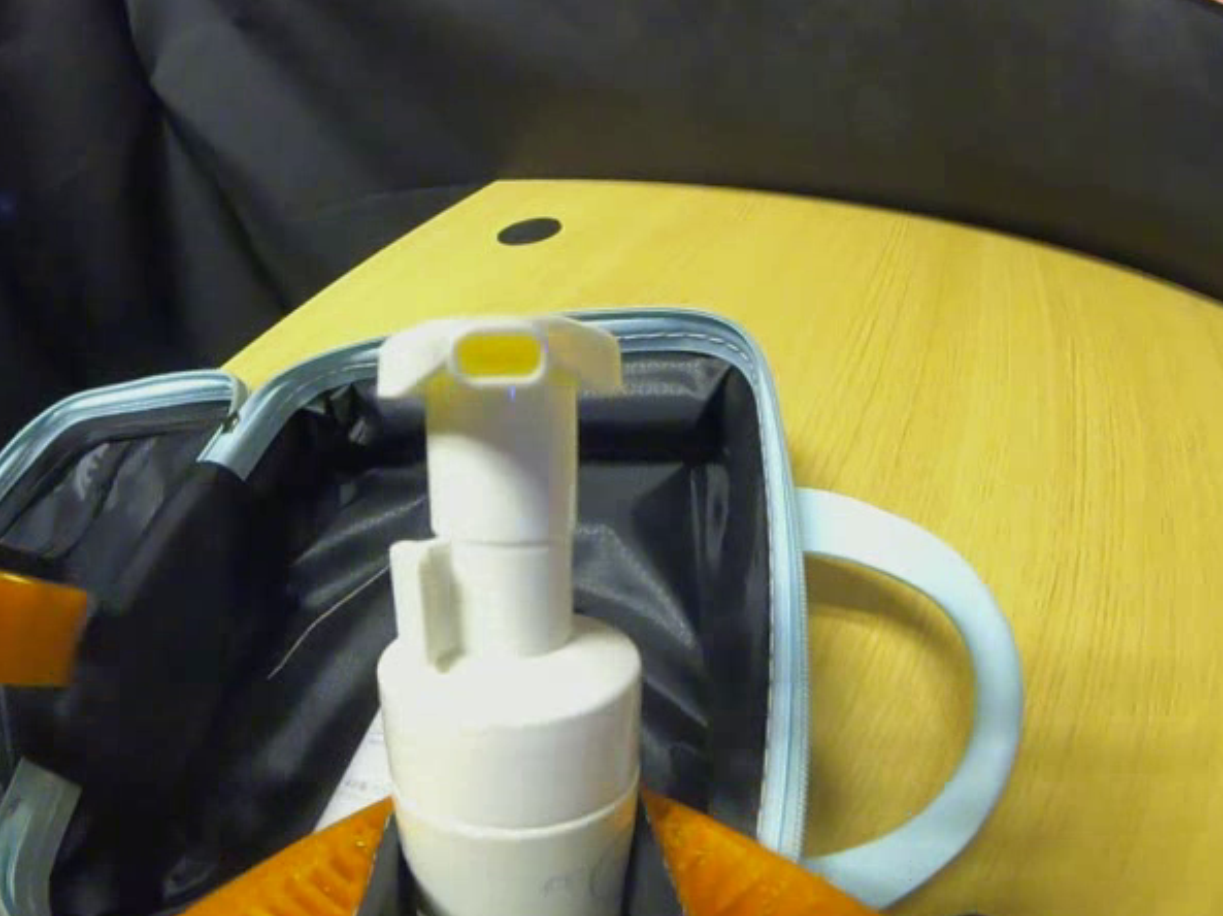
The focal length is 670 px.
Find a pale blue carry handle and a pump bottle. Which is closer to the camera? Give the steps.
Pale blue carry handle: pixel (947, 688), depth ~ 21.7 cm
Pump bottle: pixel (510, 731), depth ~ 8.8 cm
Compare the depths: 8.8 < 21.7
Answer: pump bottle
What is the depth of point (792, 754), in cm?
13.5
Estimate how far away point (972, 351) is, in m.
0.338
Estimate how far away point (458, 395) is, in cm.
8.7
